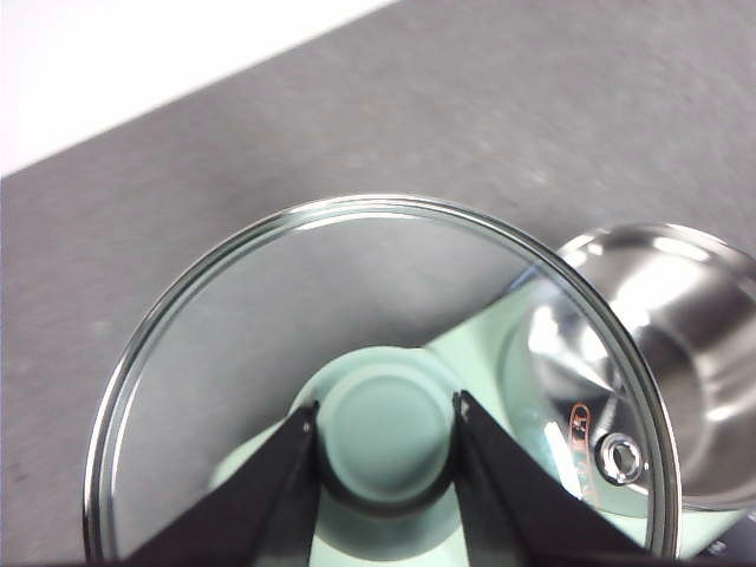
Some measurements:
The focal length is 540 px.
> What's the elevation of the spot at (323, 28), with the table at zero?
0.0 centimetres
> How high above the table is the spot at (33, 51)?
11.0 centimetres
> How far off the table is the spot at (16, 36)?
12.7 centimetres
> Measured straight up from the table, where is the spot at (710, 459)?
7.1 centimetres
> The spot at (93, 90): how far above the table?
5.1 centimetres
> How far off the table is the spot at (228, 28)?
5.3 centimetres
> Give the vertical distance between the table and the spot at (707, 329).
8.2 centimetres
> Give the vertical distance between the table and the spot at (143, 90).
2.8 centimetres
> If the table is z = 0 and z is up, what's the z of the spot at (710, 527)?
5.3 centimetres
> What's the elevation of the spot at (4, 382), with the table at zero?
0.0 centimetres
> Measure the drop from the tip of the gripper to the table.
28.9 centimetres
